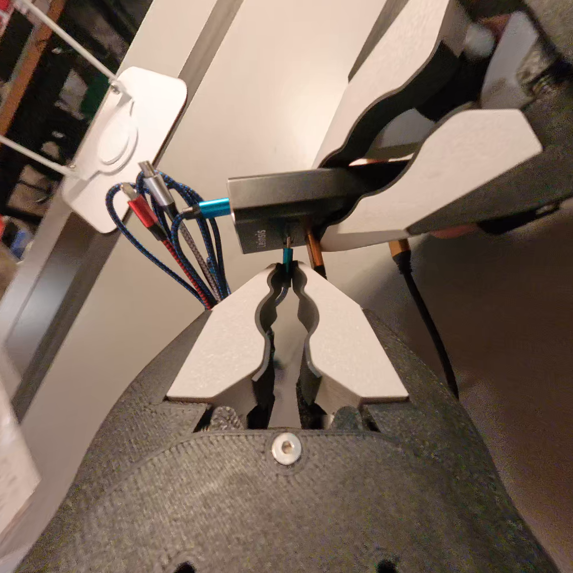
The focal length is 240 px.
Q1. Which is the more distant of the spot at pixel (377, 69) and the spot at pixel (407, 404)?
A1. the spot at pixel (377, 69)

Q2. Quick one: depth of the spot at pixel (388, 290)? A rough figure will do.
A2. approximately 19 centimetres

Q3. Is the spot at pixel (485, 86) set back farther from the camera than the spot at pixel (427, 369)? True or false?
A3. true

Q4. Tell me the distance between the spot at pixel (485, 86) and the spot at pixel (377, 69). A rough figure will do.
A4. approximately 4 centimetres

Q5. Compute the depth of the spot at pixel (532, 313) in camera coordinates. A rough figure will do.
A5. approximately 16 centimetres

